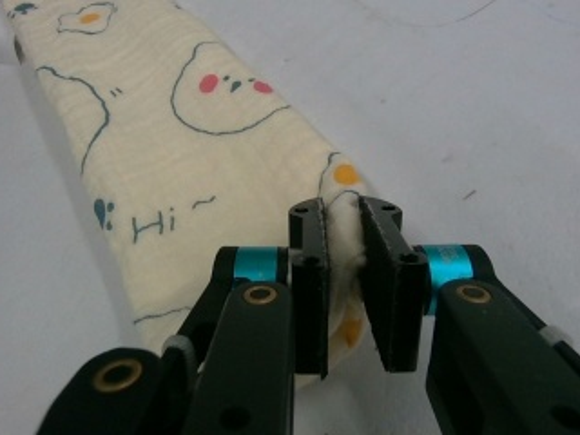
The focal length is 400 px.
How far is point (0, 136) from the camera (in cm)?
19.7
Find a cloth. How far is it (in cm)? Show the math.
Position in the image: (200, 156)
Opposite edges: (95, 212), (308, 124)
Apparent size = √((308 - 95)² + (212 - 124)²) = 230 px
True size ≈ 7.9 cm
Depth = focal length · true size / apparent size = 400 · 7.9 / 230 = 13.7 cm
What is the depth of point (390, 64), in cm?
15.2
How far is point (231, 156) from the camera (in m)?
0.135
